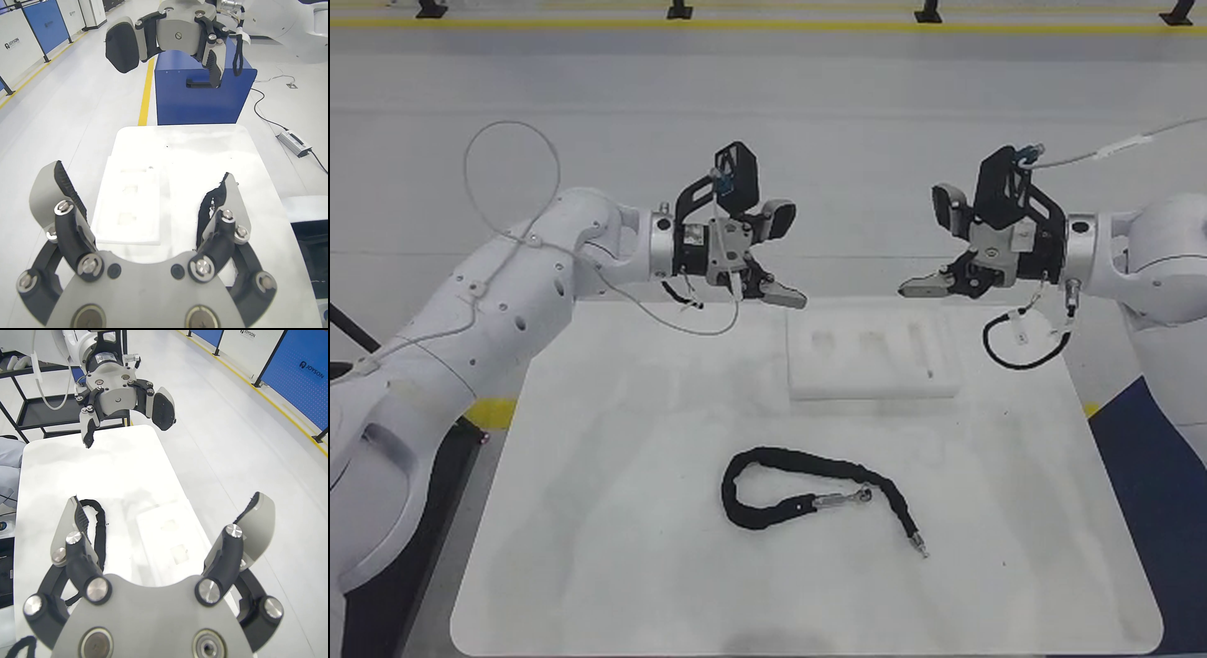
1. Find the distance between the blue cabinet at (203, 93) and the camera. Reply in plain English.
Around 26.4 in.
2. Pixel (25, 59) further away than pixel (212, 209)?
yes
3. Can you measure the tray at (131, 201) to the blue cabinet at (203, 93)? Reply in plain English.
The distance is about 21.8 in.
